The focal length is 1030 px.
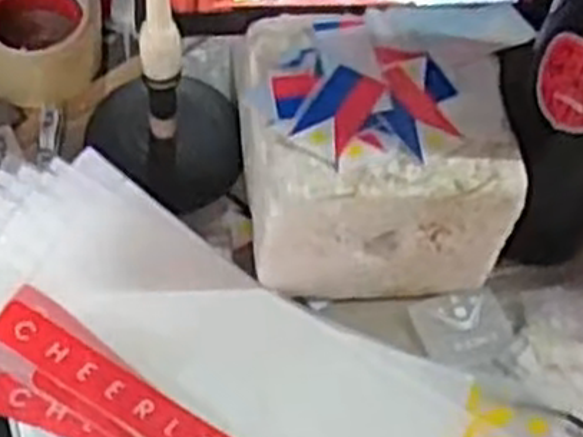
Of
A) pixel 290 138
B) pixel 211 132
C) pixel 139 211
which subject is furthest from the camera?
pixel 211 132

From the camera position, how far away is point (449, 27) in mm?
642

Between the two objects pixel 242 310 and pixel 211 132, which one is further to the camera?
pixel 211 132

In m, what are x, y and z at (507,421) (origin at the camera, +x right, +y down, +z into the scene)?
(0.126, 0.119, 0.626)

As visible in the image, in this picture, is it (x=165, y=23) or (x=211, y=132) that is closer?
(x=165, y=23)

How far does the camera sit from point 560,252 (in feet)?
2.23

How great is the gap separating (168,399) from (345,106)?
20.3 cm

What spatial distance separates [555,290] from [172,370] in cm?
25.0

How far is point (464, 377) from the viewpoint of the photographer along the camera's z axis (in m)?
0.64

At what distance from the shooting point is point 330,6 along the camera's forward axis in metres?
0.65

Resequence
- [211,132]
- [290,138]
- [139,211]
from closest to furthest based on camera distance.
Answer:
[290,138] < [139,211] < [211,132]

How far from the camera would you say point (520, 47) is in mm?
628

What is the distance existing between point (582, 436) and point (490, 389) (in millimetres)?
57

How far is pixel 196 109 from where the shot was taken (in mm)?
719

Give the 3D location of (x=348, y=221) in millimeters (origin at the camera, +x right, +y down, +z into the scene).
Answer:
(32, 2, 589)

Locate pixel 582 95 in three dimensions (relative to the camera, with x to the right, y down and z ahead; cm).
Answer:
(15.1, -6.5, 56.3)

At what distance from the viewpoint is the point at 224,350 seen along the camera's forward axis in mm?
630

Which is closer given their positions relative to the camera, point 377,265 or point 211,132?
point 377,265

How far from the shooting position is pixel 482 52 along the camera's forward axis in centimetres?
63.1

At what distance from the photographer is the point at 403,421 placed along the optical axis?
63.6 centimetres

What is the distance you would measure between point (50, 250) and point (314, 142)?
18.4 cm

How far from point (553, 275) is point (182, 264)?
23.9 centimetres

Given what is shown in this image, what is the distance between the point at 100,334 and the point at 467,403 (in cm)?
22.5
